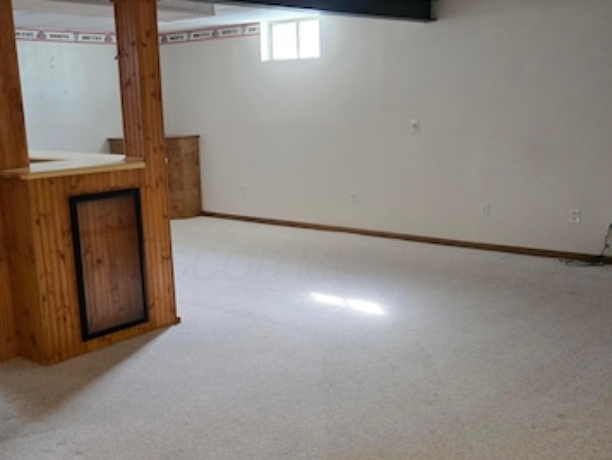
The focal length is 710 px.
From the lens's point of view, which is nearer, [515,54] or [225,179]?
[515,54]

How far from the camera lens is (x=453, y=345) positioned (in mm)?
4082

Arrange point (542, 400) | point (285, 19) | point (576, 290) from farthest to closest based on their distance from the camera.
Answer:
point (285, 19)
point (576, 290)
point (542, 400)

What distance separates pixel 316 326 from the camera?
444cm

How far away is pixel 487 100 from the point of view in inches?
251

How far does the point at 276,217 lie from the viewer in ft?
26.5

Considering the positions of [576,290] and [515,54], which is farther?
[515,54]

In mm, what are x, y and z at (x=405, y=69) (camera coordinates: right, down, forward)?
(928, -1501, 6839)

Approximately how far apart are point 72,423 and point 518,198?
445 cm

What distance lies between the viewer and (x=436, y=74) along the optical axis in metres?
6.65

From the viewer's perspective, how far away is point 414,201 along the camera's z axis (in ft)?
22.9

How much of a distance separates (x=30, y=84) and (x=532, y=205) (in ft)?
18.2

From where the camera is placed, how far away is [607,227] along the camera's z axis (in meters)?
5.88

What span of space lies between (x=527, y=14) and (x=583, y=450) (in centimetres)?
418

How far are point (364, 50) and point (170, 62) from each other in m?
2.80

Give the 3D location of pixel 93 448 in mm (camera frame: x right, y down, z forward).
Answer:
(-893, 918, 2910)

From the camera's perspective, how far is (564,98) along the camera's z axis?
234 inches

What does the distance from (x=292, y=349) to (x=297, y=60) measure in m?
4.28

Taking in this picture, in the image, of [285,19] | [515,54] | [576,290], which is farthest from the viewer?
[285,19]

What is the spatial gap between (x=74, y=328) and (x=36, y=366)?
0.30m

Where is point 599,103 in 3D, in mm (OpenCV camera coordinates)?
(2294, -982, 5770)

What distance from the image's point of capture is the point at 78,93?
27.8ft

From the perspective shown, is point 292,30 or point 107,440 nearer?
point 107,440
